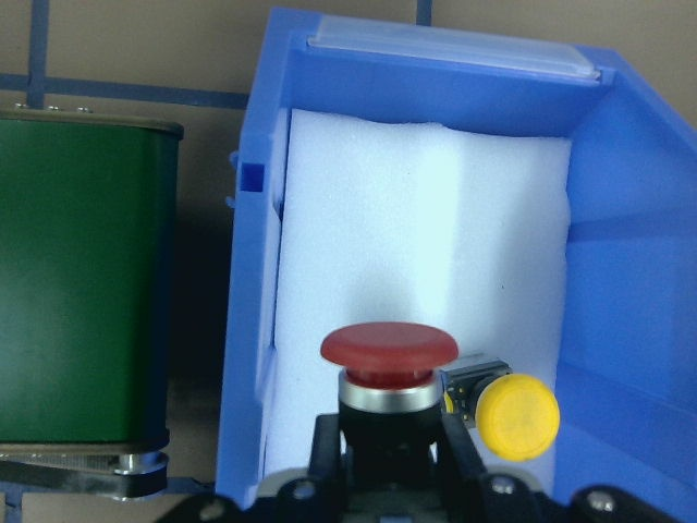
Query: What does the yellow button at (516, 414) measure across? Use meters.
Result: Around 0.036 m
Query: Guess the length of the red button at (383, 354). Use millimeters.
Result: Around 40 mm
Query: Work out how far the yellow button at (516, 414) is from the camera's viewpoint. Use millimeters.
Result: Around 220 mm
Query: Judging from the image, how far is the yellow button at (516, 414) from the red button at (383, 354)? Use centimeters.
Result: Around 10.8 cm
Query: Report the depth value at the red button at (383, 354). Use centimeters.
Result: Around 14.2 cm
